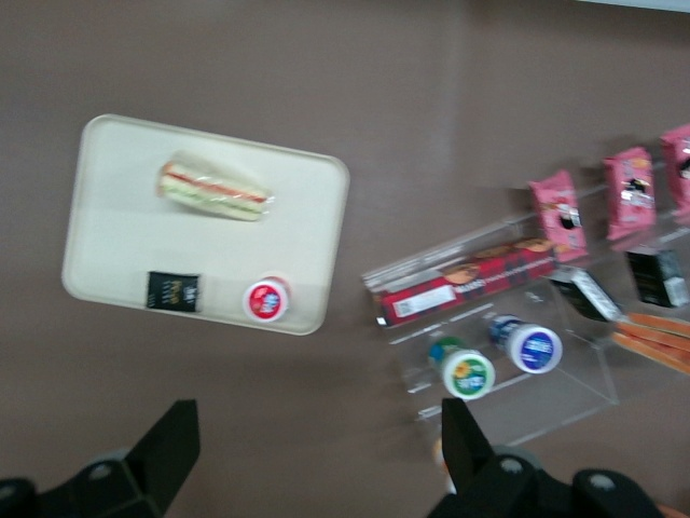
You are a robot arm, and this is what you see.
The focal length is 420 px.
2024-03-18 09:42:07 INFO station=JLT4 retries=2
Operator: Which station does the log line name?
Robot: The log line names station JLT4.
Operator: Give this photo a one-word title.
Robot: Snacks
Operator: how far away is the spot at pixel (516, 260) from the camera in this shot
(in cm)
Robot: 52.3
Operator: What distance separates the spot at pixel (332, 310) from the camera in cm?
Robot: 62.4
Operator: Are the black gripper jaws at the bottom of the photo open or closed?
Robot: The gripper is open.
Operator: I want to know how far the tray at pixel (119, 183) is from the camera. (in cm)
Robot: 59.6
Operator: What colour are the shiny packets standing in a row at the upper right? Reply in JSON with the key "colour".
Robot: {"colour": "pink"}
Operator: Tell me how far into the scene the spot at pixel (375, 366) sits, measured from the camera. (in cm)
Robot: 63.2
